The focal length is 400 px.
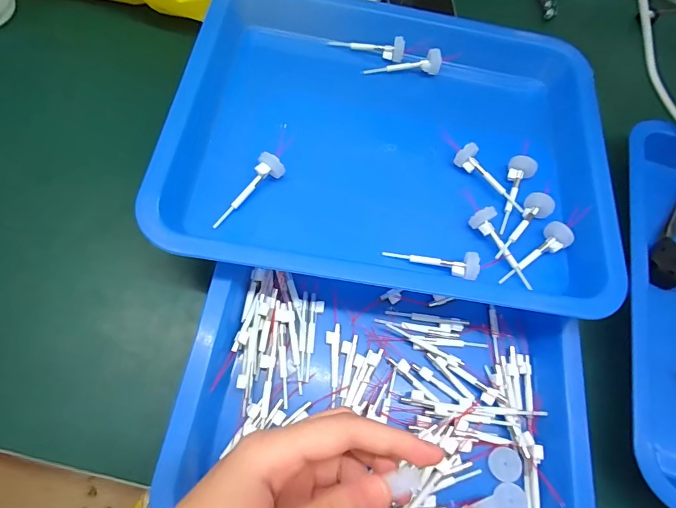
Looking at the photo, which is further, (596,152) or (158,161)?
(596,152)

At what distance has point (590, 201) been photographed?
300mm

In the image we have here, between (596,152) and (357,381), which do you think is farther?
(596,152)

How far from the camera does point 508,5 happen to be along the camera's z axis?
1.575ft

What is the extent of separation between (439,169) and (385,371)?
16.6 centimetres

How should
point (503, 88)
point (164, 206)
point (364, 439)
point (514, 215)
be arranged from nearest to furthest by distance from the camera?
point (364, 439) → point (164, 206) → point (514, 215) → point (503, 88)

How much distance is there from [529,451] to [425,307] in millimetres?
116

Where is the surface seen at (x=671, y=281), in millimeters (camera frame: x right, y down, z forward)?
(276, 23, 332)

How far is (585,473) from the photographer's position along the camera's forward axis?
25.2 cm

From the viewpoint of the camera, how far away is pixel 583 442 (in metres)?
0.259

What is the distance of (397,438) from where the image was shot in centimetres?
17.5

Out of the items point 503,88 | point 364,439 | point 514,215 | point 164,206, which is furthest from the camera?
point 503,88

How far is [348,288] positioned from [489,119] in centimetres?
19.3

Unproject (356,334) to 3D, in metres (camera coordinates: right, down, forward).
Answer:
(0.014, 0.059, 0.296)

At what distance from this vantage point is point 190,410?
24.3 centimetres

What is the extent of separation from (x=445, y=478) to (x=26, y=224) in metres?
0.718

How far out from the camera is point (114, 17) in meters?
0.488

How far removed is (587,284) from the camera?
0.278 m

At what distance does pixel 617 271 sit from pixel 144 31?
0.604 metres

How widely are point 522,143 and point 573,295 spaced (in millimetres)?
135

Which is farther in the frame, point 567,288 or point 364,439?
point 567,288

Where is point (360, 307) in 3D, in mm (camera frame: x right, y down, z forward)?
(17, 41, 304)

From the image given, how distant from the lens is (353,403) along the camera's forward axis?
276 millimetres
